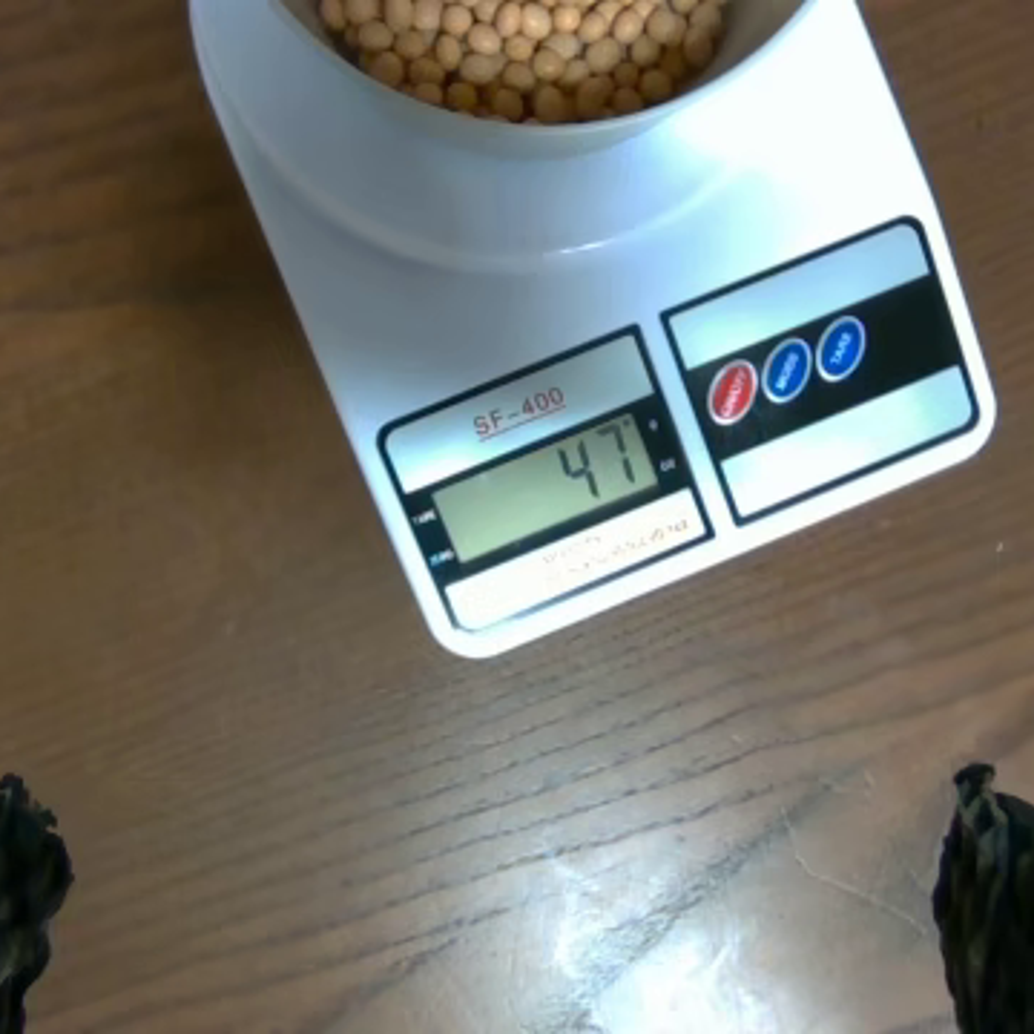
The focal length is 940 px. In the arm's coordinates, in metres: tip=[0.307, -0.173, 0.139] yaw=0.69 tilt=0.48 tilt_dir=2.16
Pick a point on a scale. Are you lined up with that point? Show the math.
Scale: pixel (641, 328)
Spot straight below the gripper: (470, 662)
Error right in the image ≈ 0.039 m
Error up in the image ≈ 0.082 m
Image right, in the arm's axes = (cos(yaw), sin(yaw)) = (cos(0.69), sin(0.69)) = (0.771, 0.637)
Image up, in the arm's axes = (-sin(yaw), cos(yaw)) = (-0.637, 0.771)
Move = error right × image right + error up × image up = 0.039 × (0.771, 0.637) + 0.082 × (-0.637, 0.771) = (-0.022, 0.088) m
New position = tip + move = (0.307, -0.173) + (-0.022, 0.088) = (0.285, -0.085) m
Distance to move = √((-0.022)² + 0.088²) = 0.091 m
Lined up (within 0.02 m)? 0.091 ≥ 0.02, so no
